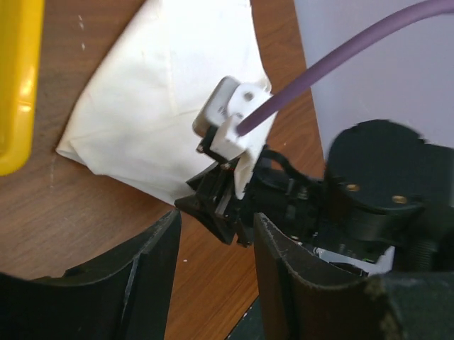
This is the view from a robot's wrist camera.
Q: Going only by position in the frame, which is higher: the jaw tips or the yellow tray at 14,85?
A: In the frame, the yellow tray at 14,85 appears higher than the jaw tips.
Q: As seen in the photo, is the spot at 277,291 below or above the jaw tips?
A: The spot at 277,291 appears below the jaw tips in the photo.
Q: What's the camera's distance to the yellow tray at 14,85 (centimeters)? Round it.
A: 17 cm.
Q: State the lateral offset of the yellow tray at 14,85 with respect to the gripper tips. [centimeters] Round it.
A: About 13 cm to the left.
